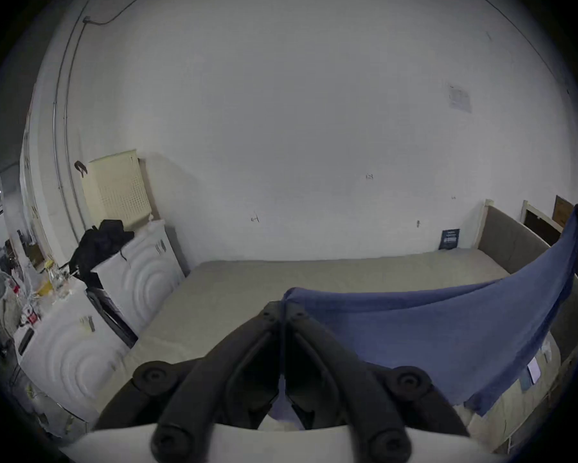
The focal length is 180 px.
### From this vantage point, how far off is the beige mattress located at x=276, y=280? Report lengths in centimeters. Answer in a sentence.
Relative to the camera, the beige mattress located at x=276, y=280 sits at a depth of 91.7 cm.

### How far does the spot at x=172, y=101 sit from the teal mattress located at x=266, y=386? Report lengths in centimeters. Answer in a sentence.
I don't see a teal mattress.

